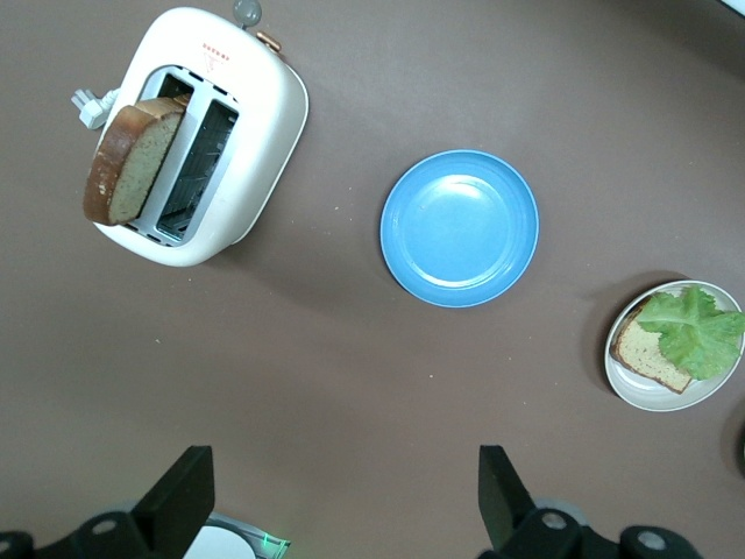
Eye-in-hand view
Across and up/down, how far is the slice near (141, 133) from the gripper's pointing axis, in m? The gripper should go 0.162 metres to the left and 0.158 metres up.
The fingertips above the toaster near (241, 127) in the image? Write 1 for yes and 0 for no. 0.
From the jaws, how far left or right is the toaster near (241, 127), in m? Roughly 0.107 metres to the left for the toaster.
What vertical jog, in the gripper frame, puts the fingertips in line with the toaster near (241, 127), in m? Move 0.178 metres up.
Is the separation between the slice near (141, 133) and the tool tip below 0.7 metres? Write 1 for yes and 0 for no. 1
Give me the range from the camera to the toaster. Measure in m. The toaster sits about 0.389 metres away.
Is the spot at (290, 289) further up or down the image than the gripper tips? The spot at (290, 289) is further up in the image.
